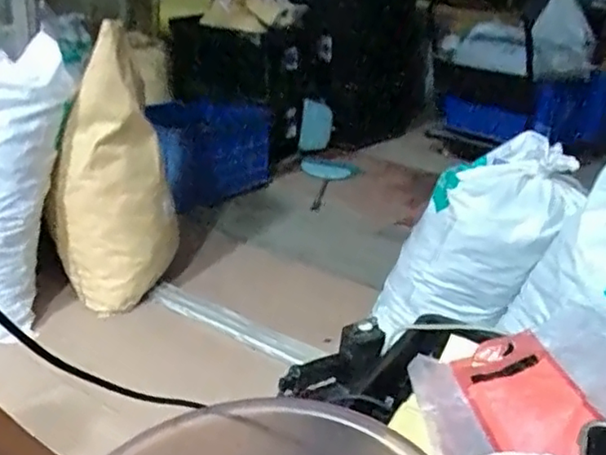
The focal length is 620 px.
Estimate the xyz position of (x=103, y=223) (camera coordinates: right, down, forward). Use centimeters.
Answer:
(-48.6, -0.9, 154.8)

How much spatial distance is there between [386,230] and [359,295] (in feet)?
1.957

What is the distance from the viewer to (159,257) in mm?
1605

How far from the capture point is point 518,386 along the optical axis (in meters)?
0.824

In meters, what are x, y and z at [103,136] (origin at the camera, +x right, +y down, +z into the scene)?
(-0.475, -0.218, 1.515)

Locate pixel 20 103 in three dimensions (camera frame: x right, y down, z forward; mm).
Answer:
(-634, -281, 1434)

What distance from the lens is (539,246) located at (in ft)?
3.630

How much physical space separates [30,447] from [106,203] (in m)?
1.191

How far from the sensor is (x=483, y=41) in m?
2.726

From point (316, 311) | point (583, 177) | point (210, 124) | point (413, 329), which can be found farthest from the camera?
point (210, 124)

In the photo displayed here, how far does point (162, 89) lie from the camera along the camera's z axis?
2692mm

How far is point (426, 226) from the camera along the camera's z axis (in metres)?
1.203

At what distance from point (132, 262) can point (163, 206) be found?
0.524 ft

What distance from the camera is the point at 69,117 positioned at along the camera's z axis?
1489 millimetres

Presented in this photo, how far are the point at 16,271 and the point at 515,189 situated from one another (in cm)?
109.8

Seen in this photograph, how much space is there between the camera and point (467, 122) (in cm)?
282.7

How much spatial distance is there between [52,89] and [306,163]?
60.64 inches

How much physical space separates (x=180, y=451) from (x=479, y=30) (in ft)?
8.140

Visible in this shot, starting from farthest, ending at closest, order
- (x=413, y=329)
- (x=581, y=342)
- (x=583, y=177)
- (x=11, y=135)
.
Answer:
1. (x=11, y=135)
2. (x=583, y=177)
3. (x=413, y=329)
4. (x=581, y=342)

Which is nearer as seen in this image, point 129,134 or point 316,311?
point 129,134

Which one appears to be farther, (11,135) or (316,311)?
(316,311)

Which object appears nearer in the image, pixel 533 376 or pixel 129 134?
pixel 533 376

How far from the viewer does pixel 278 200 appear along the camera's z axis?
2.687 meters
